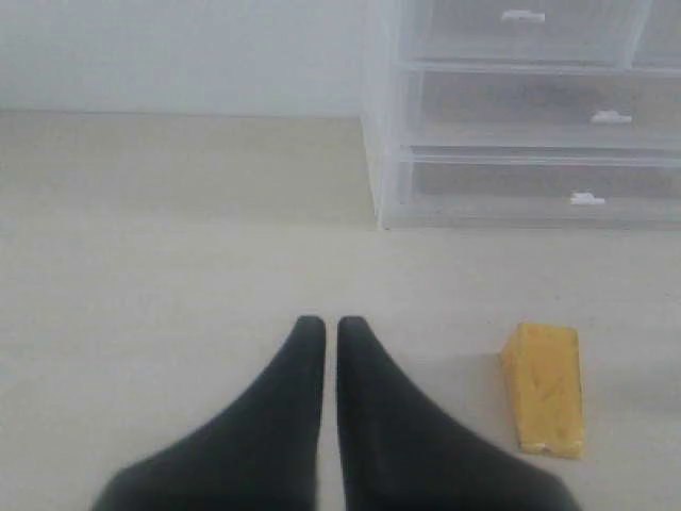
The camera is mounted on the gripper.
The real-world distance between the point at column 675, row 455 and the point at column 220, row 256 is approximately 0.318 metres.
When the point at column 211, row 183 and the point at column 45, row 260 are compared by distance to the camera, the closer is the point at column 45, row 260.
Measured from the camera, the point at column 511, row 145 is 0.395 metres away.
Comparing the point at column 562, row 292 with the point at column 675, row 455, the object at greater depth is the point at column 562, row 292.
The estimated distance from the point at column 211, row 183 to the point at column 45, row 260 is 0.154 metres.
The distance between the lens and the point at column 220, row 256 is 0.408 metres.
